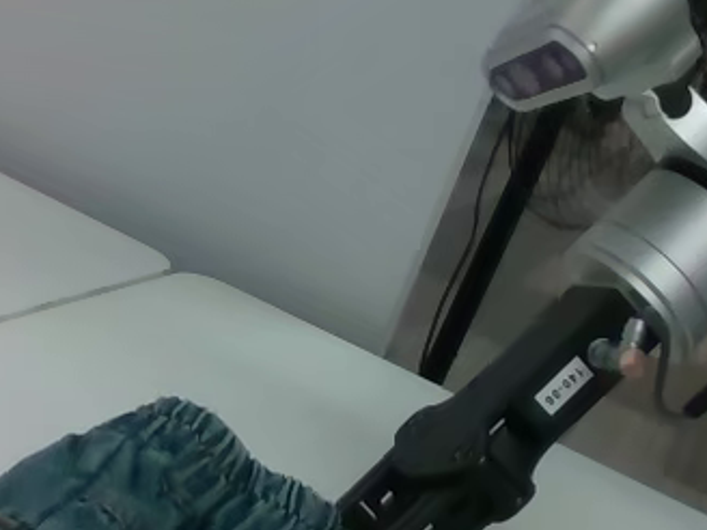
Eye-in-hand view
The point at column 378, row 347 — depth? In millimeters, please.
Roughly 875 mm.
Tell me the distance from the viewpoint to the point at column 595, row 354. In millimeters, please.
Around 455 mm.
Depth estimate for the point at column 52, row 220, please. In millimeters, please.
Roughly 845 mm.
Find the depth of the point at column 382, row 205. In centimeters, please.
I'd estimate 85.6 cm.
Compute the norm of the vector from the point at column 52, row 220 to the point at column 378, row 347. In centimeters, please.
approx 22.9 cm
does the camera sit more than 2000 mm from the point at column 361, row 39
Nope
